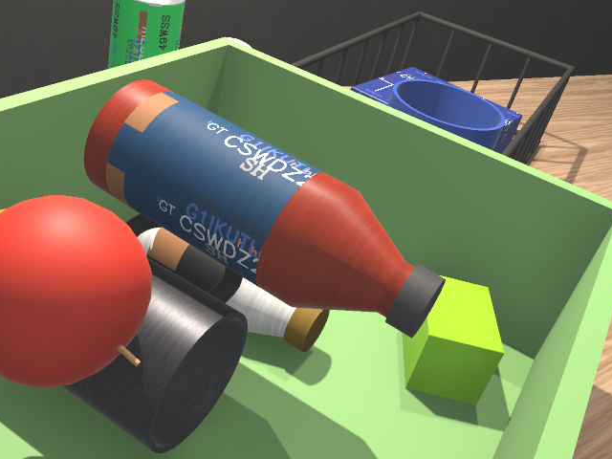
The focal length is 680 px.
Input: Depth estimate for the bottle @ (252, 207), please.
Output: approx. 0.295 metres
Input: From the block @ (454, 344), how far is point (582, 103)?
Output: approx. 0.717 metres
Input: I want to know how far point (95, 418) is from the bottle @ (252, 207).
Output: approx. 0.137 metres
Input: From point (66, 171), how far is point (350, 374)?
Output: approx. 0.205 metres
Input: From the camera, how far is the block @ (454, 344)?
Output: approx. 0.383 metres
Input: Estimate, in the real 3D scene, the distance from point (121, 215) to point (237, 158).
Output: approx. 0.183 metres
